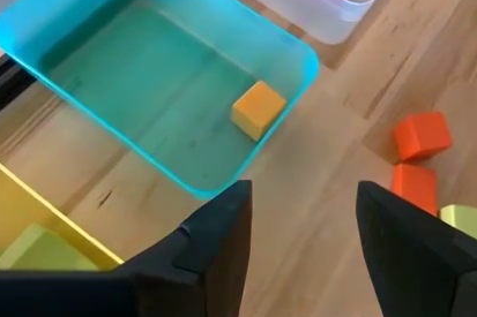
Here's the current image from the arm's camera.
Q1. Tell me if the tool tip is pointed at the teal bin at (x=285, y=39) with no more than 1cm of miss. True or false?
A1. False

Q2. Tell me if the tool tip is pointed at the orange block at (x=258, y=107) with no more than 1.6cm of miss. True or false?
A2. False

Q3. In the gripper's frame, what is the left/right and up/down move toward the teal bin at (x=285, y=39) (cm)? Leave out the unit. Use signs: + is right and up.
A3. -0.4, 2.8

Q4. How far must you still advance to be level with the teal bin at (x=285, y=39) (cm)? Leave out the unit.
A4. 17.4

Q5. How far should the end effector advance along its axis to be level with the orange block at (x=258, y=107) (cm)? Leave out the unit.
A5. 16.8

